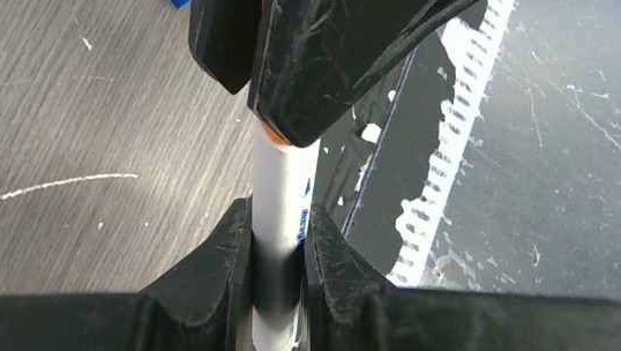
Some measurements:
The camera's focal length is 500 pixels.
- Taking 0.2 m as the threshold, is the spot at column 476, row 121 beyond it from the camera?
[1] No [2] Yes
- [2]
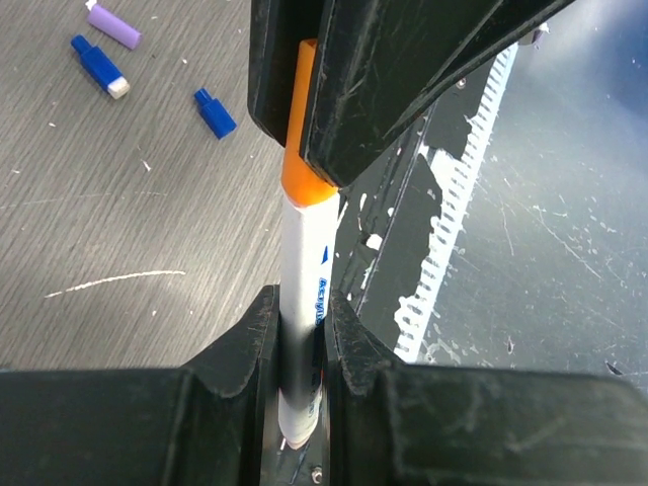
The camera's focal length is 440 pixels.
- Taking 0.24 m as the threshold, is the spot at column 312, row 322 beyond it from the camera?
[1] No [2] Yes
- [1]
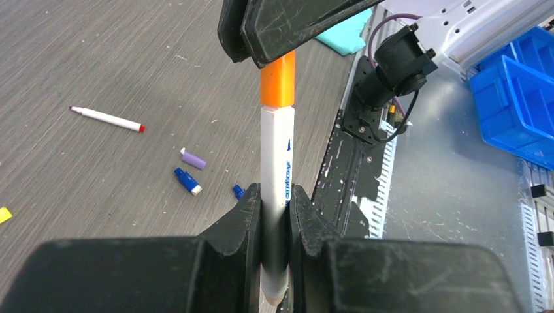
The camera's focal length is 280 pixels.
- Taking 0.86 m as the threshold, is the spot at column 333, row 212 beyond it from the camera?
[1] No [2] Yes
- [1]
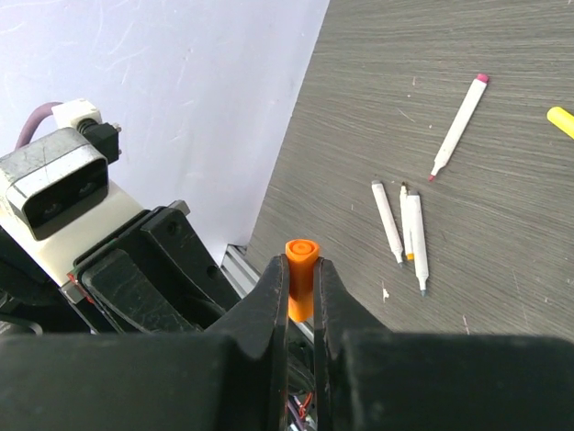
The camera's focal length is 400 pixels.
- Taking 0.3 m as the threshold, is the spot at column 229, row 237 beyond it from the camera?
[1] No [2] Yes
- [2]
